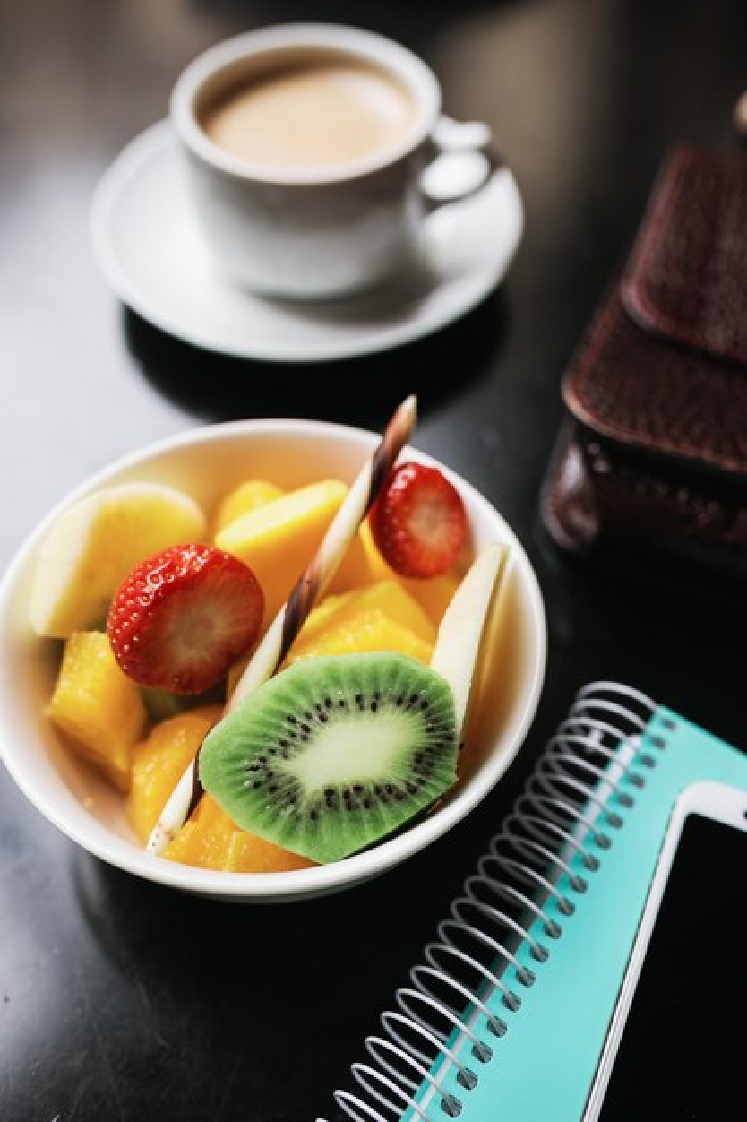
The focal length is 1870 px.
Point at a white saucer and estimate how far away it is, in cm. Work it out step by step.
Location: (285, 328)
Opposite edges: (95, 250), (493, 285)
Size in pixels = √((493 − 95)² + (285 − 250)²) = 400 px
Real size ≈ 12.3 cm
Depth = focal length × real size ÷ size in pixels = 1870 × 12.3 ÷ 400 = 57.5 cm
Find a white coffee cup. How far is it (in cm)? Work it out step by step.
Location: (317, 199)
Opposite edges: (188, 156), (482, 185)
Size in pixels = √((482 − 188)² + (185 − 156)²) = 295 px
Real size ≈ 8.6 cm
Depth = focal length × real size ÷ size in pixels = 1870 × 8.6 ÷ 295 = 54.5 cm
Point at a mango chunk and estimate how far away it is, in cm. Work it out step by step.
Location: (97, 705)
Opposite edges: (77, 631), (120, 789)
Size in pixels = √((120 − 77)² + (789 − 631)²) = 164 px
Real size ≈ 3.8 cm
Depth = focal length × real size ÷ size in pixels = 1870 × 3.8 ÷ 164 = 43.3 cm
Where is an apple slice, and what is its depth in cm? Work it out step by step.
Location: (468, 626)
Opposite edges: (457, 732), (489, 542)
Size in pixels = √((489 − 457)² + (732 − 542)²) = 193 px
Real size ≈ 4.4 cm
Depth = focal length × real size ÷ size in pixels = 1870 × 4.4 ÷ 193 = 42.6 cm
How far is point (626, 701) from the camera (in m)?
0.49
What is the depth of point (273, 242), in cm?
54.4
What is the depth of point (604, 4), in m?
0.74
